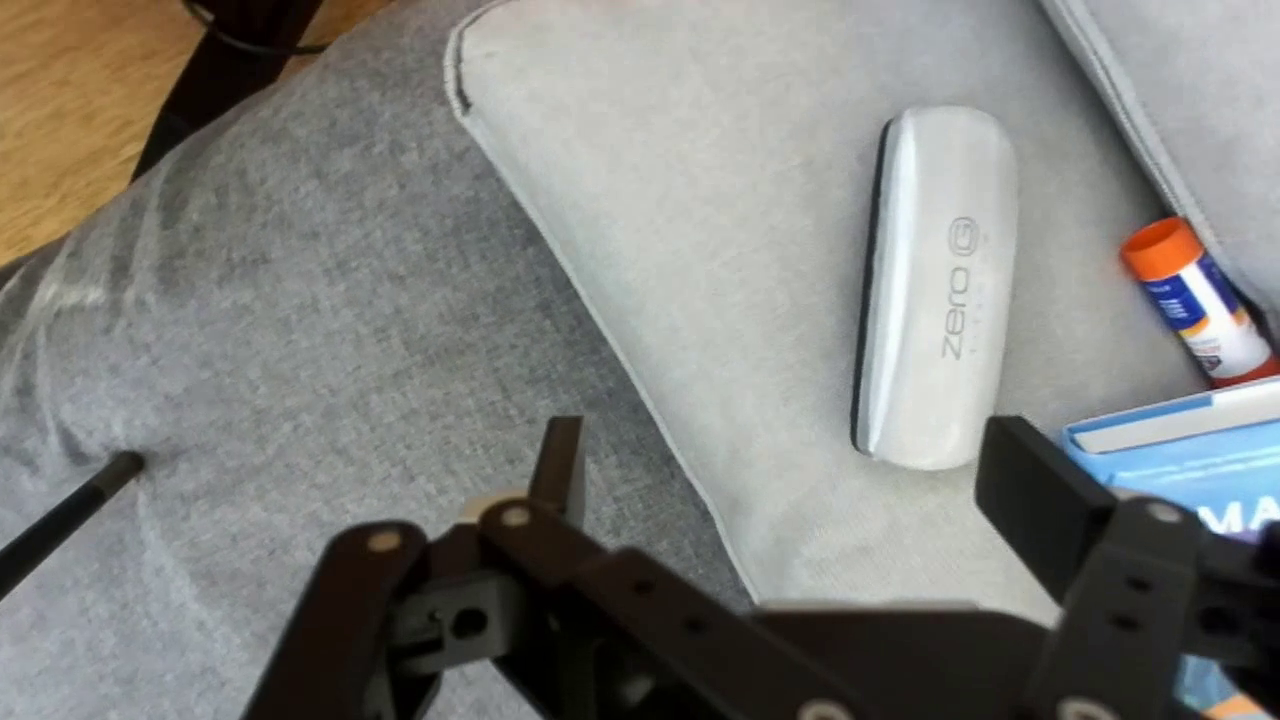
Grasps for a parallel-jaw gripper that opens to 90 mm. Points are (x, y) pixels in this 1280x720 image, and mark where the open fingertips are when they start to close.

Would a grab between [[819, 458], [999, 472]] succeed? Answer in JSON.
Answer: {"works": false, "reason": "slips"}

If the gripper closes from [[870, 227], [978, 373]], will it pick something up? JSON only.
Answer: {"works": false, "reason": "too_narrow"}

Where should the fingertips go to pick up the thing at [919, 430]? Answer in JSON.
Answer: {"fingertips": [[837, 289], [1018, 278]]}

